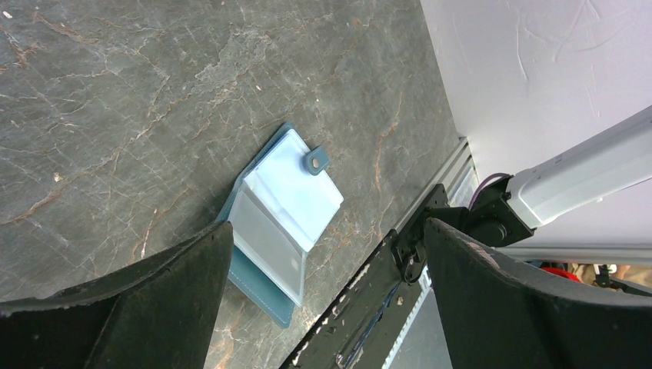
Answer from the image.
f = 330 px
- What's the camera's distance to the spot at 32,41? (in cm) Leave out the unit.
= 18.4
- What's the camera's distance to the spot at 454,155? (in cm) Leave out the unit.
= 66.2
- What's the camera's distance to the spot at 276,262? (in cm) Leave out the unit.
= 25.9
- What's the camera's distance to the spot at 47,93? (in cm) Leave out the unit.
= 18.6
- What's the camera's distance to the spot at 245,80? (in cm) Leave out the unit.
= 29.2
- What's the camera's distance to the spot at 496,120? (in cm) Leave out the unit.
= 67.7
